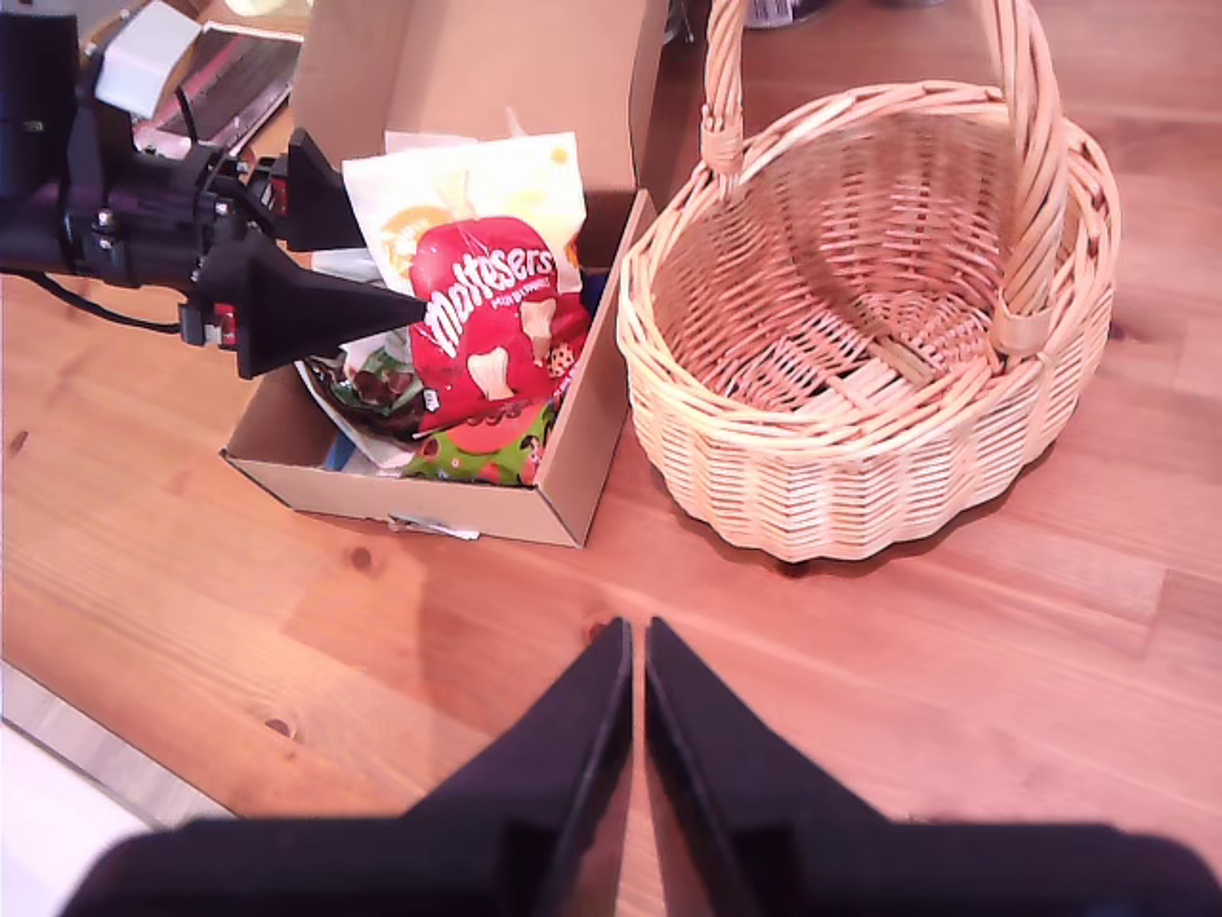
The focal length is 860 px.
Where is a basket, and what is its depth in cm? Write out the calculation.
Location: (860, 440)
Edges: (621, 281), (1114, 281)
Span in the image = 1114 - 621 = 493 px
True span ≈ 19.5 cm
Distance from the camera = focal length × true span / span in the image = 860 × 19.5 / 493 = 34.0 cm
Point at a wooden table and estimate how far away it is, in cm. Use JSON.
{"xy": [1070, 633], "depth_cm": 37.6}
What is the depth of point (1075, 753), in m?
0.352
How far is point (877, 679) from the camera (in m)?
0.388
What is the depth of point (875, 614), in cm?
40.4
